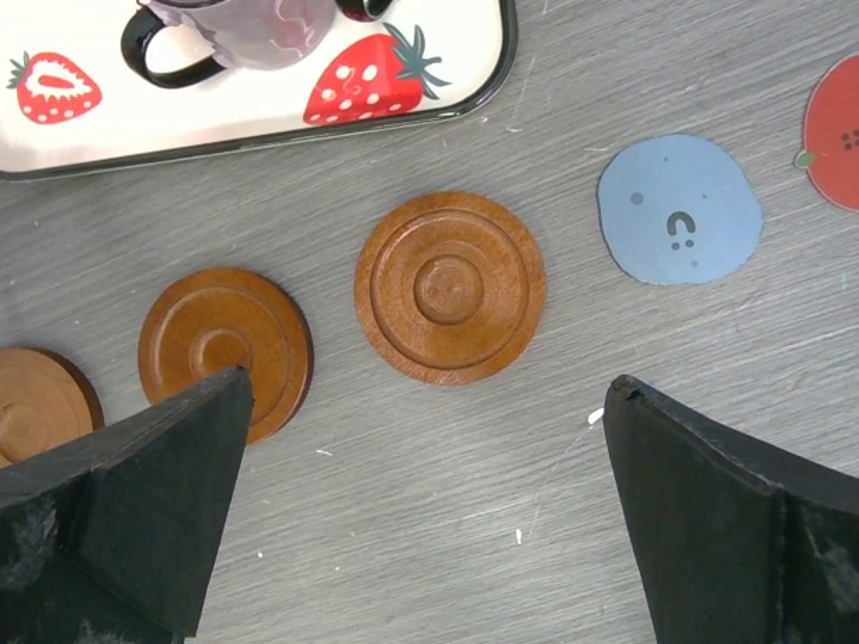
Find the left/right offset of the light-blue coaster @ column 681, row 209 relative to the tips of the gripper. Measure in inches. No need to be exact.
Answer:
From here, 5 inches right.
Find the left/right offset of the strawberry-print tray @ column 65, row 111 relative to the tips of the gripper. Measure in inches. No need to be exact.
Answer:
From here, 9 inches left.
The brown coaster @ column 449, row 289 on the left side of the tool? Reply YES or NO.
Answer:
NO
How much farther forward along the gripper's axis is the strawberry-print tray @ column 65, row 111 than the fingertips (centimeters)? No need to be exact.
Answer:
Still 26 centimeters.
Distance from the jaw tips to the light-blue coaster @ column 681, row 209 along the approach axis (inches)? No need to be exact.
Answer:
About 7 inches.
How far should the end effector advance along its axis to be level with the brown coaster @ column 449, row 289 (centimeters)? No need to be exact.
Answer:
About 15 centimeters.
